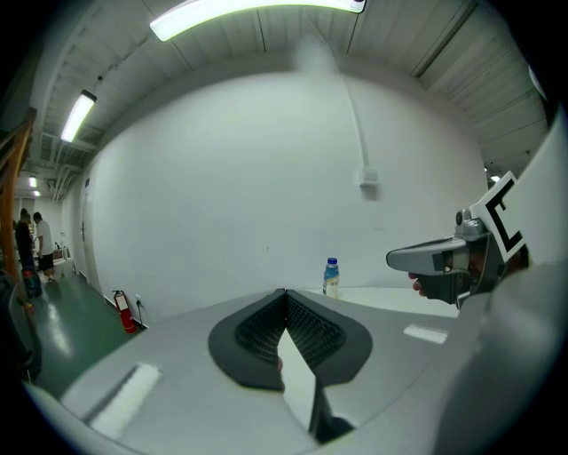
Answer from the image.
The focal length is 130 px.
Prompt: Tell me how far into the scene the spot at pixel (173, 235) sits, measured from the camera. Round it.
Response: The estimated depth of the spot at pixel (173, 235) from the camera is 73 centimeters.

Prompt: Camera distance of the spot at pixel (305, 115)? Round it.
Response: From where the picture was taken, the spot at pixel (305, 115) is about 66 centimeters away.

Prompt: Estimate the distance that separates the spot at pixel (305, 115) and the spot at pixel (209, 161). Round it.
Response: Straight-line distance, the spot at pixel (305, 115) to the spot at pixel (209, 161): 63 centimeters.

Prompt: Along the viewing direction, how far away is the spot at pixel (360, 150)? Round it.
Response: The depth at the spot at pixel (360, 150) is 64 centimeters.

Prompt: Give me the depth of the spot at pixel (169, 215). Round it.
Response: The depth of the spot at pixel (169, 215) is 73 centimeters.

Prompt: Has the spot at pixel (248, 206) got more than 90 centimeters of space between it and the camera? Yes or no?
Response: no

